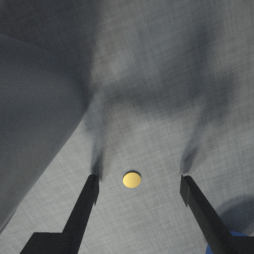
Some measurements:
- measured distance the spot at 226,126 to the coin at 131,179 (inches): 4
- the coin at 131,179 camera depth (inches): 6
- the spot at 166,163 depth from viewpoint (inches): 6
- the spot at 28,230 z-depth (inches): 7
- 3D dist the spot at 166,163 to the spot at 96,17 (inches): 5
